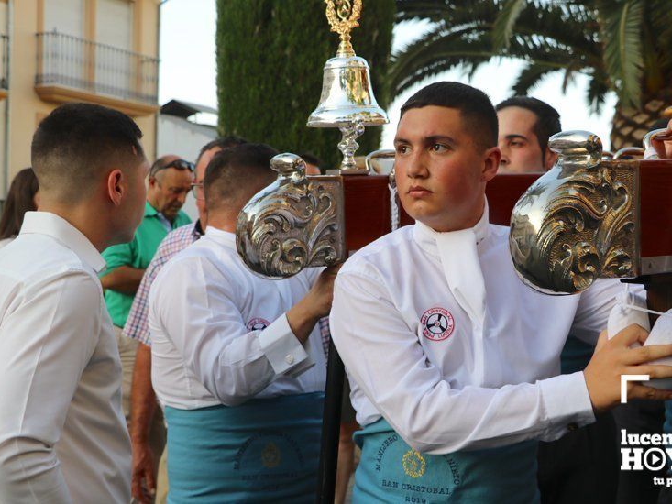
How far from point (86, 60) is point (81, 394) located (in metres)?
17.6

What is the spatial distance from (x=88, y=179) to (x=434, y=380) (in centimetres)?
84

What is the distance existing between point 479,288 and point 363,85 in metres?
0.94

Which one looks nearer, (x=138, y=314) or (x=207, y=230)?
(x=207, y=230)

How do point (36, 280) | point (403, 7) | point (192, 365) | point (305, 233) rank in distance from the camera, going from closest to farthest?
point (36, 280)
point (305, 233)
point (192, 365)
point (403, 7)

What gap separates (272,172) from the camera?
328 cm

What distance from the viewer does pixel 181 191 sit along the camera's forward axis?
5.66 meters

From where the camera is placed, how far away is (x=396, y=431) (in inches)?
84.4

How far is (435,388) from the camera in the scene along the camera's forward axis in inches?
81.0

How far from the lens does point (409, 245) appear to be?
2.31 metres

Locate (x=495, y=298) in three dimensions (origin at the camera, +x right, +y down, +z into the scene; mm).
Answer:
(342, 99, 2269)

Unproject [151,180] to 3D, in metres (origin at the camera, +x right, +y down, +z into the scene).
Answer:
(-0.99, -0.38, 5.66)

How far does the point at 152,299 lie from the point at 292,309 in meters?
0.59

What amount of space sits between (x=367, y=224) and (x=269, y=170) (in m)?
0.86

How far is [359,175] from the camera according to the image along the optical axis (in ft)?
8.15

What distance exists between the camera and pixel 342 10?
293cm

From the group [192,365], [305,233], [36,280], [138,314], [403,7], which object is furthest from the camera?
[403,7]

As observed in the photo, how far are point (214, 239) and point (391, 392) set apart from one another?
49.0 inches

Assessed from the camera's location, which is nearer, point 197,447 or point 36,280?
point 36,280

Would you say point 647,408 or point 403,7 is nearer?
point 647,408

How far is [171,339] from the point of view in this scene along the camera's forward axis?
9.93ft

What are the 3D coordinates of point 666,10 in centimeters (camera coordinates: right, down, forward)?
(275, -201, 882)

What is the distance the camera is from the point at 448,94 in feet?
7.57
